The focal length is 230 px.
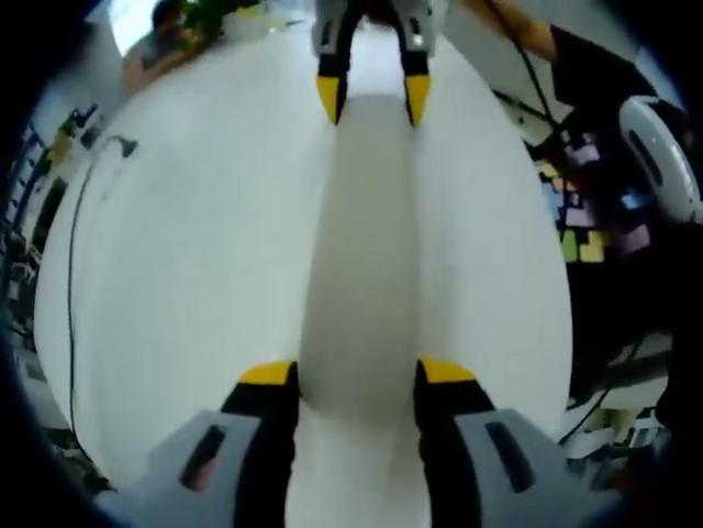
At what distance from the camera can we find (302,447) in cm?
10.0

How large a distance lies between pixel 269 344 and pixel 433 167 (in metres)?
0.18

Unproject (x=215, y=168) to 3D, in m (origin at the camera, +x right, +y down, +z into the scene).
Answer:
(-0.136, -0.088, 0.176)

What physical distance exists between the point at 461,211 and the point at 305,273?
0.402 ft

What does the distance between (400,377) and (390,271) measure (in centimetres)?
5.1

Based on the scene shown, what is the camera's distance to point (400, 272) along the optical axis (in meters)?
0.11

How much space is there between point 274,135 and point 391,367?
0.22 meters

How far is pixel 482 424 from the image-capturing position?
5.2 centimetres

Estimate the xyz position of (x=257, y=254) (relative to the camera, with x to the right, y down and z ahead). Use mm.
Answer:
(-68, -5, 146)

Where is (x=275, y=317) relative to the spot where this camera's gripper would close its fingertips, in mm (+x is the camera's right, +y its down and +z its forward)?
(-48, -16, 8)

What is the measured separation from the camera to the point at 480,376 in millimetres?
119

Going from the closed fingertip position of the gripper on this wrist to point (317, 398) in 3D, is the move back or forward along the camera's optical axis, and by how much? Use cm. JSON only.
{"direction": "back", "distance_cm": 3.1}

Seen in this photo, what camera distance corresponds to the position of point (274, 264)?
144 mm

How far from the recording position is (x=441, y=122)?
0.20 meters

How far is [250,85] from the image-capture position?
242 mm

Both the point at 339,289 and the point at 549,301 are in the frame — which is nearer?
the point at 339,289

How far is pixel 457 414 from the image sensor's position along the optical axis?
0.200ft

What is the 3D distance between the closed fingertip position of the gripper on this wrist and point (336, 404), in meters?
0.04

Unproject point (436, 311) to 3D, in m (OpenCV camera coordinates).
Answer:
(0.049, 0.031, 0.135)

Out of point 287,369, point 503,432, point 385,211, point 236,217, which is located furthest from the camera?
point 236,217

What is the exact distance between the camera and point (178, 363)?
0.379 ft

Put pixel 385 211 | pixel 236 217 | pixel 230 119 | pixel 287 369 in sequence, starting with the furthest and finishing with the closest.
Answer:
1. pixel 230 119
2. pixel 236 217
3. pixel 385 211
4. pixel 287 369

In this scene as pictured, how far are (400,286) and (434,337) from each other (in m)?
0.05

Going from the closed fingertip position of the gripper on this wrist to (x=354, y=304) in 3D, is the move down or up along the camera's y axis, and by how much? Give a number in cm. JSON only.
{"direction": "up", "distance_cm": 3.1}

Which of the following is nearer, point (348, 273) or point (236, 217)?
point (348, 273)

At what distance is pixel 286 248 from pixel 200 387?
11.8 cm
